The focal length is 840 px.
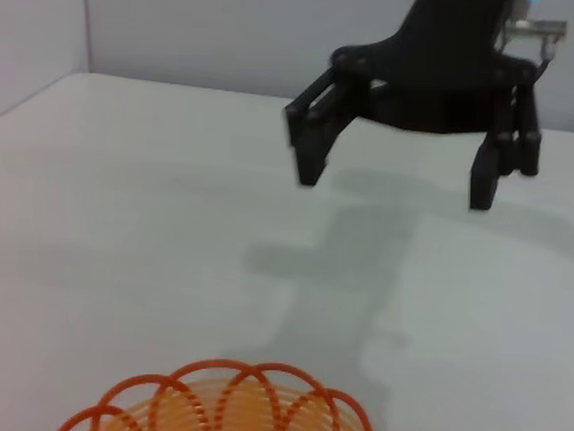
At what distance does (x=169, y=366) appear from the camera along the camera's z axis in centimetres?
48.3

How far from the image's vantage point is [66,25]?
34.96 inches

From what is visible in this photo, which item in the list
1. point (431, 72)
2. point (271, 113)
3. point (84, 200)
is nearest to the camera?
point (431, 72)

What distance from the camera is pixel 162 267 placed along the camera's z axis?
578mm

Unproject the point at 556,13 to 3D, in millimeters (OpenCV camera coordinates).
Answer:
(259, -194, 813)

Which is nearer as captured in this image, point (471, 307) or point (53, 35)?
point (471, 307)

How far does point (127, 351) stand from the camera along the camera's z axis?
0.49m

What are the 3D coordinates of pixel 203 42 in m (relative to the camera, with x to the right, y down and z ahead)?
(-0.091, -0.189, 0.930)

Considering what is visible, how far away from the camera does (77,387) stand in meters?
0.46

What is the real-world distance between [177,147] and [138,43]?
0.23 m

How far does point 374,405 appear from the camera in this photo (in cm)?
46.2

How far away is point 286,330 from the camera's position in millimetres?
519

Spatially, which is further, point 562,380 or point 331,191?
point 331,191

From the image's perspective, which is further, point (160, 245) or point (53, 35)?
point (53, 35)

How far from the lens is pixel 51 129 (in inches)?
31.00

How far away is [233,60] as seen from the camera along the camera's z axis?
930mm

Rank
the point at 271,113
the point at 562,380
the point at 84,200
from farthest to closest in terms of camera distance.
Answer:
the point at 271,113
the point at 84,200
the point at 562,380

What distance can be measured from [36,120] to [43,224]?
21.1 cm

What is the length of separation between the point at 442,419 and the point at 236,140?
1.329ft

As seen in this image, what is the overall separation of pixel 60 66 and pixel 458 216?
454mm

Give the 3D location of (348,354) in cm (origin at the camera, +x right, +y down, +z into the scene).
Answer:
(3.7, 8.4, 50.2)

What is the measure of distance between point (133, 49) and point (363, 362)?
0.58 meters

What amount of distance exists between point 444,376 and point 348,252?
0.15 meters
